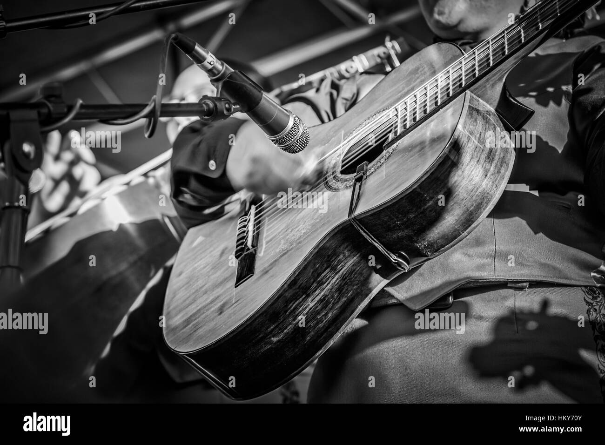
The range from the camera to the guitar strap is 114.7 centimetres.
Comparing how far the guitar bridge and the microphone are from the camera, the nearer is the microphone.
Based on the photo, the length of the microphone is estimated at 18.2 centimetres.
